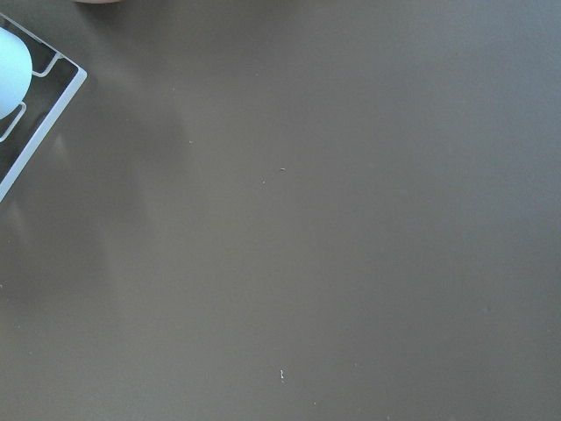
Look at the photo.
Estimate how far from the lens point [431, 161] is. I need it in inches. About 15.1 in
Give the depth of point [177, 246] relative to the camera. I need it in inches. About 15.0 in
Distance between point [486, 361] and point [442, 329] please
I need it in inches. About 2.1 in
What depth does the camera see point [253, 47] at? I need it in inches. About 15.1 in
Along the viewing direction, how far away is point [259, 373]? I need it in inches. About 15.0 in
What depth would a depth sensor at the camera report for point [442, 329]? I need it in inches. About 15.0 in
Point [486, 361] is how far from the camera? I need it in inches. About 15.0 in
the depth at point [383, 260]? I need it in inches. About 15.0 in
